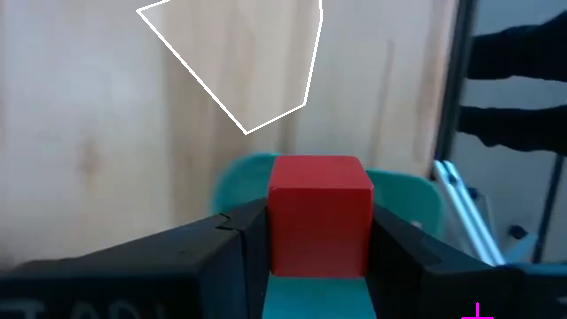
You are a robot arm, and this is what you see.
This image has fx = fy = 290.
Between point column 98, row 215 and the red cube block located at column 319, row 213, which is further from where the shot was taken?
point column 98, row 215
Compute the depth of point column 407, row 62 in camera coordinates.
9.7 inches
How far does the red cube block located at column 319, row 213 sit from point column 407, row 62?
8.4 inches
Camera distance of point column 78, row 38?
7.1 inches
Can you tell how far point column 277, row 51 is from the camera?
8.5 inches
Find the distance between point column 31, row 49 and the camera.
6.9 inches
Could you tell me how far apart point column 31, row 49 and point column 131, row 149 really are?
3.2 inches
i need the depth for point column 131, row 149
7.8 inches
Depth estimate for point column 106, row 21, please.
7.2 inches
